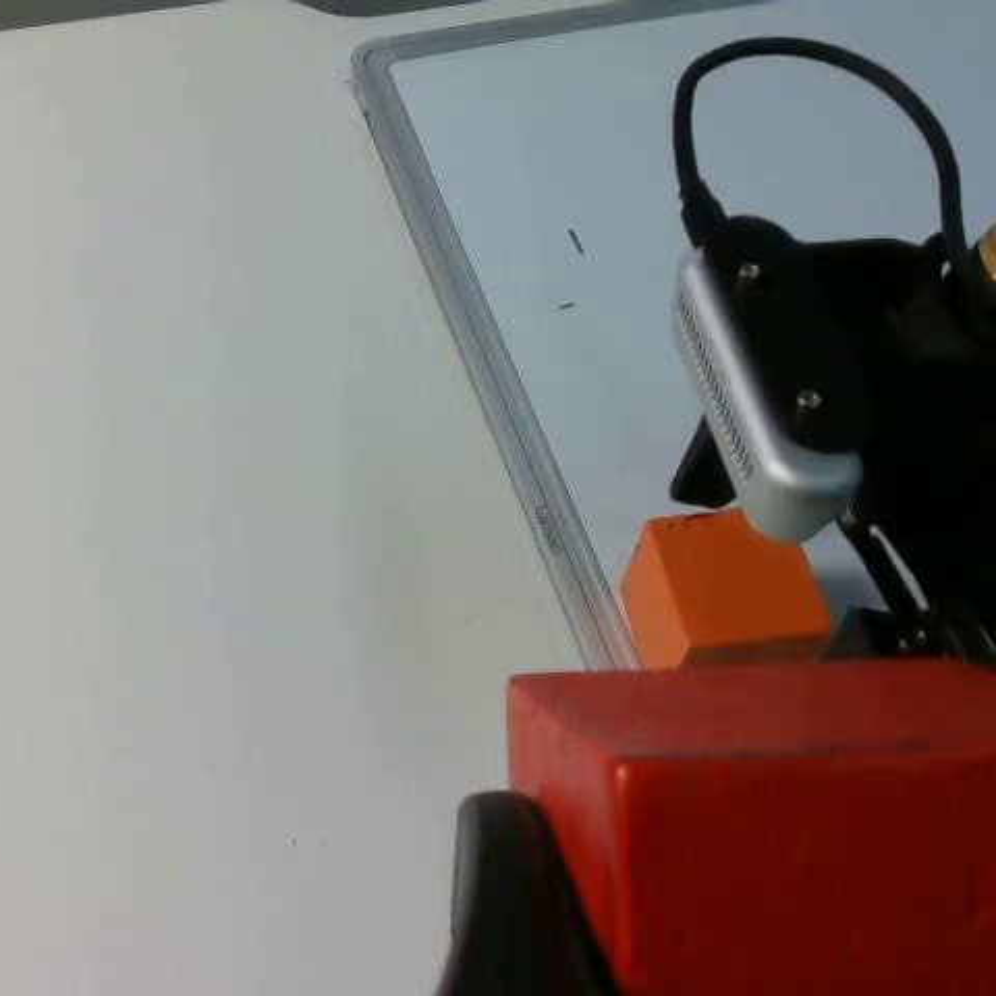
1. please estimate depth for the red cube @ (789, 833)
Measure in centimeters. Number only.
9.3
2. narrower than 3 cm, the orange cube @ (723, 590)? Reply YES or NO.
NO
